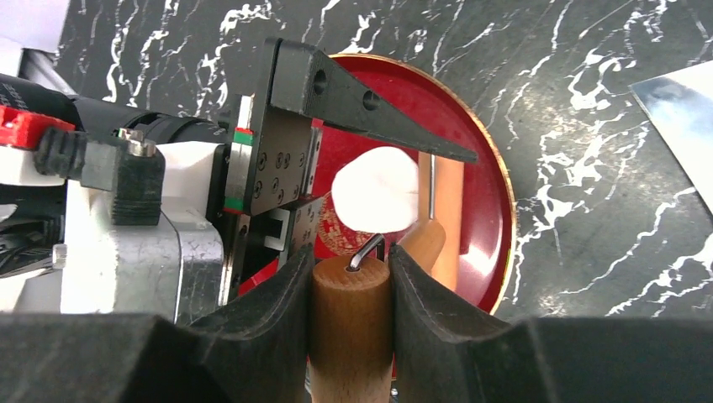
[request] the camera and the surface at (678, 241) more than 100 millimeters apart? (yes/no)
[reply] Yes.
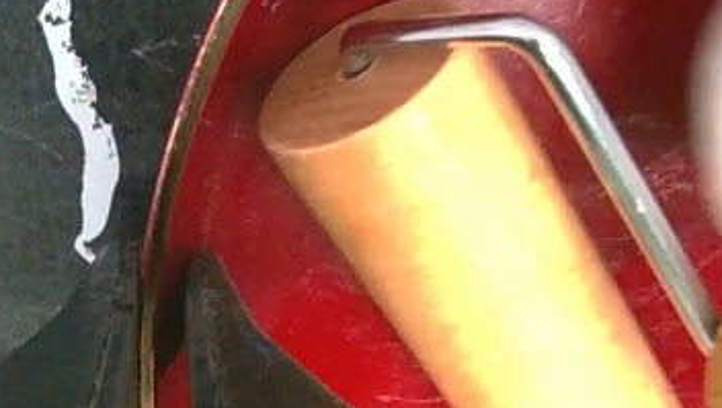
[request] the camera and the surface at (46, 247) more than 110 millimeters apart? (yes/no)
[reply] Yes.
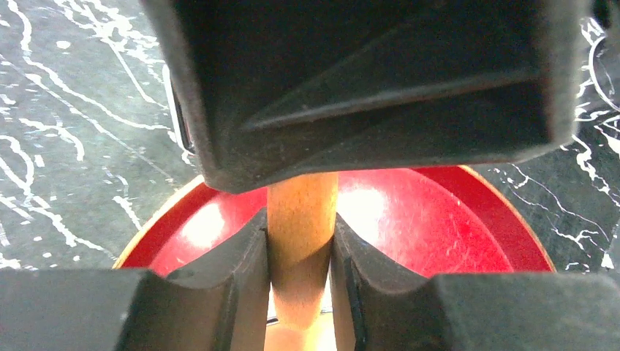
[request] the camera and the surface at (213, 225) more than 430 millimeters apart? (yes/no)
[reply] No.
